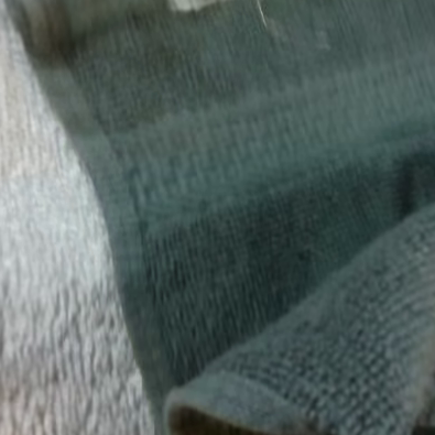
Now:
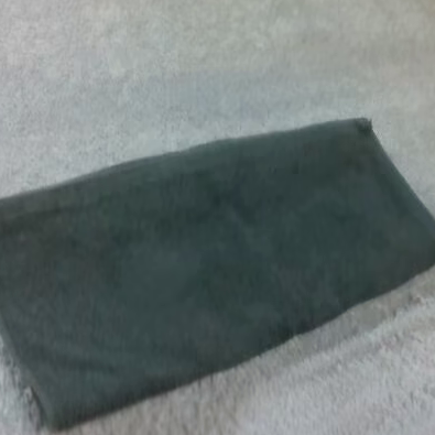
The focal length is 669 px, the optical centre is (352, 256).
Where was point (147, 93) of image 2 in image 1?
out of view
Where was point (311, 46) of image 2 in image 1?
out of view
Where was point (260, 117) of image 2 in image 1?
out of view
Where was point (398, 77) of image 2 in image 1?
out of view
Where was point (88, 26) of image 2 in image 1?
out of view
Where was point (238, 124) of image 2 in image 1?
out of view
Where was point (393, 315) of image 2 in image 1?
out of view
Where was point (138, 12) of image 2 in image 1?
out of view
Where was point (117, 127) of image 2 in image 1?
out of view
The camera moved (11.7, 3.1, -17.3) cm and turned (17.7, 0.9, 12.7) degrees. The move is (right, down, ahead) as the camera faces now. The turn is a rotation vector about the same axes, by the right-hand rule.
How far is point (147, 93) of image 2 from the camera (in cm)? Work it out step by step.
Same point in image 1: out of view, so can't triangulate
Estimated depth ≈ 37.9 cm
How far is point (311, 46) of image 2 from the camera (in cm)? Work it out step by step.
Same point in image 1: out of view, so can't triangulate
Estimated depth ≈ 47.9 cm
